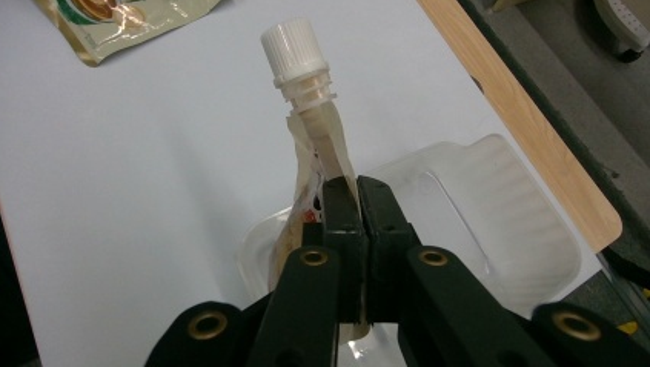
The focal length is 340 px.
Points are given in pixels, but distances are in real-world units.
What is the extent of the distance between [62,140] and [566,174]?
1.821 ft

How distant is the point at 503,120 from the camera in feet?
1.41

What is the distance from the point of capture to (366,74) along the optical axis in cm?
38.7

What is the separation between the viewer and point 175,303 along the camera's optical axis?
0.880ft

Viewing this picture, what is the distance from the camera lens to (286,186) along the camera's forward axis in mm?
321

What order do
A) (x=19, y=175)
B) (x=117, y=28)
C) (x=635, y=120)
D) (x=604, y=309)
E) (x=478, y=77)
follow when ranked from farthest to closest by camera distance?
1. (x=635, y=120)
2. (x=604, y=309)
3. (x=478, y=77)
4. (x=117, y=28)
5. (x=19, y=175)

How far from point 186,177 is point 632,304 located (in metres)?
1.38

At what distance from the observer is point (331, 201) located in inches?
3.66

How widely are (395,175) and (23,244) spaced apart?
0.33 meters

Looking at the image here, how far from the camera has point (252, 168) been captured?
0.32 m

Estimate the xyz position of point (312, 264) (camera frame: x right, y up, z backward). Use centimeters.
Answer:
(-0.3, -1.7, -6.9)

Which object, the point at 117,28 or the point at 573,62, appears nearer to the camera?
the point at 117,28

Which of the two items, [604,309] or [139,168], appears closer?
[139,168]

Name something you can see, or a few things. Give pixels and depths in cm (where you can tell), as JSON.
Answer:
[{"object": "pouch", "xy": [325, 140]}, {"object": "tray", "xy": [497, 221], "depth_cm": 31.4}]

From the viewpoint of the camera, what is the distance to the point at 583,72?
4.548 feet

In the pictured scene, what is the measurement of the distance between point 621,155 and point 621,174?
82 mm

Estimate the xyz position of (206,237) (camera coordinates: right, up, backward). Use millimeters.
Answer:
(-103, -47, -290)

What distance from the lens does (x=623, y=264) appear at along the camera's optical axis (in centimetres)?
105.8
